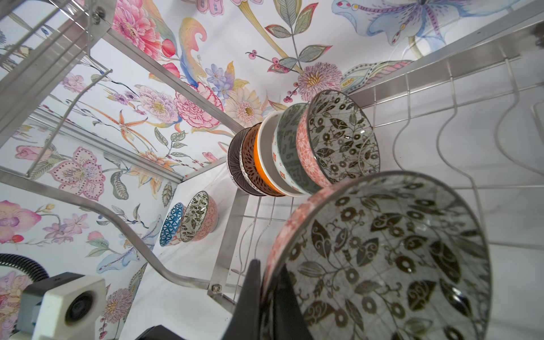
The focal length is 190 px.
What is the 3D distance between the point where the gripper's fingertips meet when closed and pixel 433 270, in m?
0.100

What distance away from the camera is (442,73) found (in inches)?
8.32

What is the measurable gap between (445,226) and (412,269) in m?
0.034

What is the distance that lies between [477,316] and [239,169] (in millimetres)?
253

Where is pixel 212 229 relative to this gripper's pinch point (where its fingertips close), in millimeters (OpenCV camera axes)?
(-124, 102, 356)

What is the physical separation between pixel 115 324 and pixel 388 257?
0.890 meters

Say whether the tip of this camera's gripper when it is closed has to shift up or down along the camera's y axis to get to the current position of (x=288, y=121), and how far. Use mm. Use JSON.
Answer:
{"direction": "up", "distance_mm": 95}

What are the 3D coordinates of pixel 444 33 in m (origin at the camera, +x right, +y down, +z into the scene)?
(0.271, -0.180, 0.285)

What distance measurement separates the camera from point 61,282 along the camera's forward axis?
5.93 inches

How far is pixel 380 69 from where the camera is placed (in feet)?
1.131

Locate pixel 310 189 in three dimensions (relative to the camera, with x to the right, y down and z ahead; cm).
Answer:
(5.2, 3.1, 21.6)

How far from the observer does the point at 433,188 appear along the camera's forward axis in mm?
92

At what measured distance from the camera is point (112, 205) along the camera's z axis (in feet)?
2.293

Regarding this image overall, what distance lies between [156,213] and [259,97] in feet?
2.162

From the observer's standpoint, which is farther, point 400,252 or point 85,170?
point 85,170

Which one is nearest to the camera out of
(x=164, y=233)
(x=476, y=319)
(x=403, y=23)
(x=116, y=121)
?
(x=476, y=319)

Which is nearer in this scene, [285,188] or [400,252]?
[400,252]

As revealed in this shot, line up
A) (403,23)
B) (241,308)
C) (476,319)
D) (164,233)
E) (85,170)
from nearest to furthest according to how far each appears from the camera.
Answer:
(241,308)
(476,319)
(403,23)
(164,233)
(85,170)

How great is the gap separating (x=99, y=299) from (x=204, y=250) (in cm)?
31.7

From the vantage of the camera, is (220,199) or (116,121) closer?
(220,199)

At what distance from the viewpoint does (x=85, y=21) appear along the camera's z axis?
0.227 metres

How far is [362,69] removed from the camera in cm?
35.4

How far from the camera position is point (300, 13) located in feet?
1.001

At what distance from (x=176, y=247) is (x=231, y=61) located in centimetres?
51.6

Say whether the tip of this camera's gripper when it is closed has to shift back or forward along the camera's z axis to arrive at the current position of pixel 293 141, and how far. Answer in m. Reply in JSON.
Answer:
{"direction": "forward", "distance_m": 0.128}

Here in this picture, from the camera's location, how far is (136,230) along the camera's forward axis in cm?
73.5

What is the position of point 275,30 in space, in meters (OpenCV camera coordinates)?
(0.018, -0.212, 0.330)
